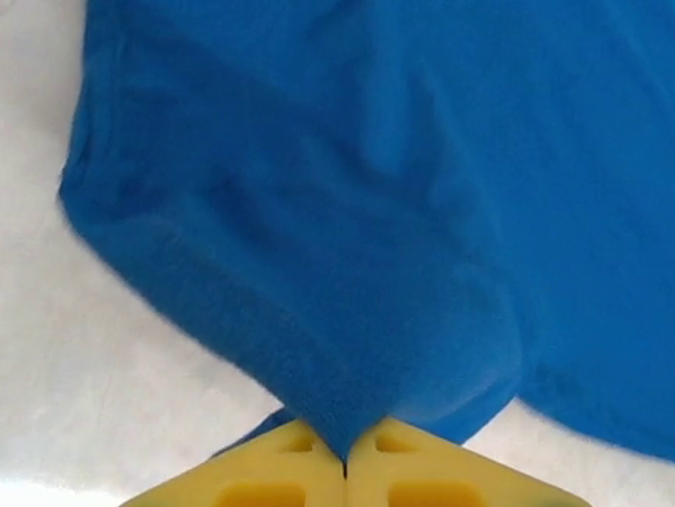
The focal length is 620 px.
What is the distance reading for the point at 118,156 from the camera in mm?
246

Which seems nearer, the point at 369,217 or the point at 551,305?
the point at 369,217

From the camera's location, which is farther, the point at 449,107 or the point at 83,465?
the point at 449,107

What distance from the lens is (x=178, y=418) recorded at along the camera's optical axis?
0.261 meters

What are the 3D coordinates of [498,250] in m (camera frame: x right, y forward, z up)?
(0.083, 0.317, 0.002)

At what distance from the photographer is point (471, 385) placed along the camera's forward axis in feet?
0.983

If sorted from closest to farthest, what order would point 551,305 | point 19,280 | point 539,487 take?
point 539,487 < point 19,280 < point 551,305

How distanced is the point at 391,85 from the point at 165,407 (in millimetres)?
175

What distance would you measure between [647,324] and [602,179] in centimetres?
9.0

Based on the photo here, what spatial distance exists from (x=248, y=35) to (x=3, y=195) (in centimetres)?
11.9

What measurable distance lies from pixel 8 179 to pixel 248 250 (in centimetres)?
9.6

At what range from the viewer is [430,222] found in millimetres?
297

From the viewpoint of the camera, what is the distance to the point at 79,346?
0.245 metres

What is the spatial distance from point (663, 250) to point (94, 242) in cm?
31.7

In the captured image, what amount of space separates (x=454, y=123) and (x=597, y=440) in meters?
0.196

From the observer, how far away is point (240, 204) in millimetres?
262

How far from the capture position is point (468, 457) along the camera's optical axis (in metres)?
0.076

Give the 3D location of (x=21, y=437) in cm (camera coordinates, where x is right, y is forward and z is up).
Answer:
(-12.0, 23.8, -7.0)

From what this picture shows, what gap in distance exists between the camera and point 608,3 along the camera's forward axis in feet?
1.140

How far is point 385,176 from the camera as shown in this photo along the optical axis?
289 millimetres

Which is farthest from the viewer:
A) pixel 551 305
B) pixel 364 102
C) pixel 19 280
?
pixel 551 305

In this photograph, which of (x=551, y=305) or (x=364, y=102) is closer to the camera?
(x=364, y=102)

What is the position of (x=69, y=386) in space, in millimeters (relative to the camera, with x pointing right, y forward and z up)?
(-105, 244, -52)
